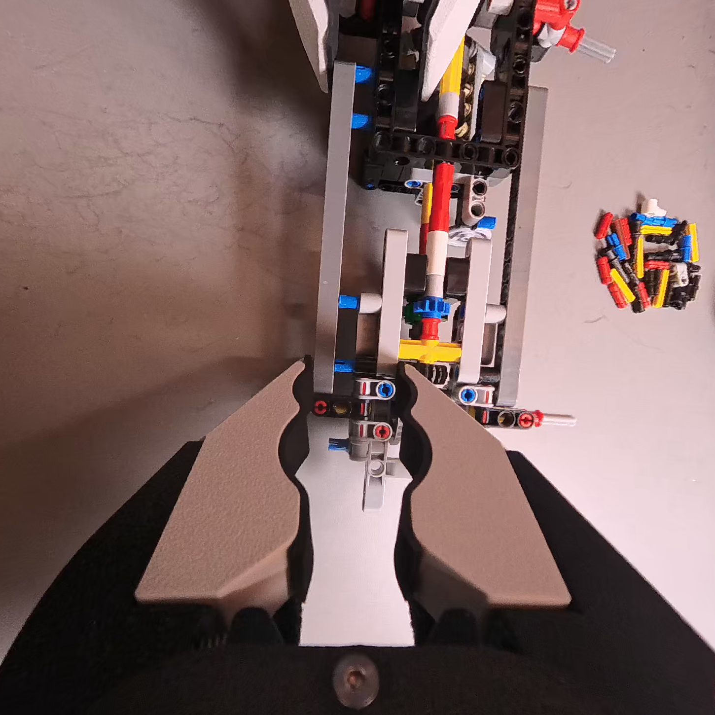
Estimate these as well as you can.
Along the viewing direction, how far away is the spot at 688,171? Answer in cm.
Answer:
About 26.4 cm from the camera.
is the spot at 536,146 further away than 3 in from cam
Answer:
yep
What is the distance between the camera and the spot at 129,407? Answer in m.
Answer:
It's about 0.162 m away.
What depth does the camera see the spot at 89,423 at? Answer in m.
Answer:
0.157 m.
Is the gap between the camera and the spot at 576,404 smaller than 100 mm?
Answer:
nope
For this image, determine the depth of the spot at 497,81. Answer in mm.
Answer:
It's 166 mm away.
